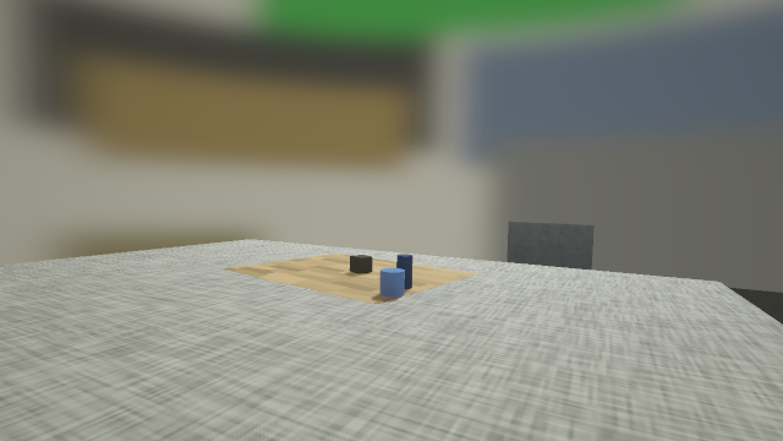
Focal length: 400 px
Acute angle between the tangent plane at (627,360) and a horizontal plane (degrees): 0
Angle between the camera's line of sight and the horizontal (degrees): 3
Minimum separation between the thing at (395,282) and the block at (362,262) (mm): 121
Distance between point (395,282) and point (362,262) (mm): 154
